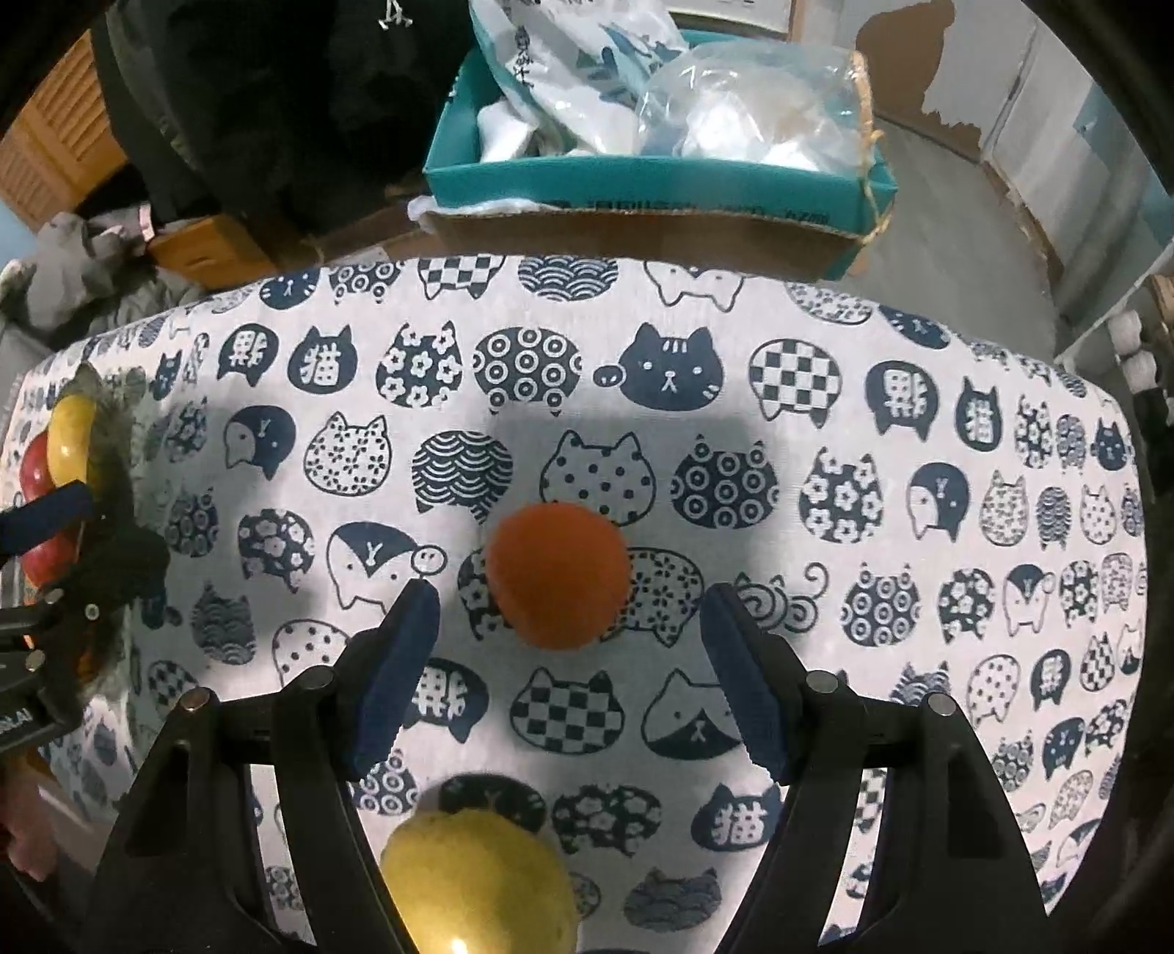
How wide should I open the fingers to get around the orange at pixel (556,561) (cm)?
4.2 centimetres
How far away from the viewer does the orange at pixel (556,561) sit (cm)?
12.5 centimetres
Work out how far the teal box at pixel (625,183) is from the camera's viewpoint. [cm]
25.5 centimetres
